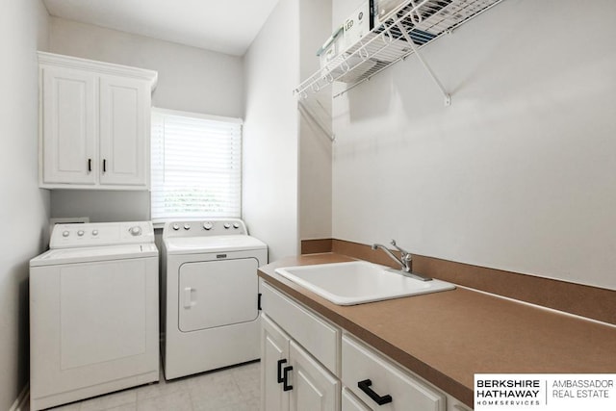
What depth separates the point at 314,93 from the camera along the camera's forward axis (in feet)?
6.84

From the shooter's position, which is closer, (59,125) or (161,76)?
(59,125)

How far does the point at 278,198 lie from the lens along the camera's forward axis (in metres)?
2.36

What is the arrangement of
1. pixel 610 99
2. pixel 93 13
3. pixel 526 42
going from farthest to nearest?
1. pixel 93 13
2. pixel 526 42
3. pixel 610 99

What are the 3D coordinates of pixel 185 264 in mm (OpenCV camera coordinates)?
(-870, 416, 2254)

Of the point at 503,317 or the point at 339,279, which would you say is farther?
the point at 339,279

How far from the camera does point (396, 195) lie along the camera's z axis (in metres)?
1.61

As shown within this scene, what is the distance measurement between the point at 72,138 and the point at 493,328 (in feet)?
9.06

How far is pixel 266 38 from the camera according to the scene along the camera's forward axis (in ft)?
8.70

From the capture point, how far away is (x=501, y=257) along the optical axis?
1.13 m

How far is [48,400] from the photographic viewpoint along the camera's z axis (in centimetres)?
193

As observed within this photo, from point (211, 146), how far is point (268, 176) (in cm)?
92

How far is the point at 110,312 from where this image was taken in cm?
207

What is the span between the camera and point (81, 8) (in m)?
2.46

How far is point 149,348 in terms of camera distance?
2.18 m

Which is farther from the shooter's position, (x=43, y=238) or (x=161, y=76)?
(x=161, y=76)

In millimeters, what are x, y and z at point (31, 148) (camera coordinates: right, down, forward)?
(-1810, -371, 2080)

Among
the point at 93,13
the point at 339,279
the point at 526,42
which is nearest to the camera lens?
the point at 526,42

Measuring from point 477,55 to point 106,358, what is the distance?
2653 millimetres

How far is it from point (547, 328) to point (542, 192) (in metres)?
0.42

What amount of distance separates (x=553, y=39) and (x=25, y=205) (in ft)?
9.07

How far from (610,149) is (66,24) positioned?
11.7 feet

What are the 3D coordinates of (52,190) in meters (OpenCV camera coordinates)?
(-2.03, -0.12, 2.52)
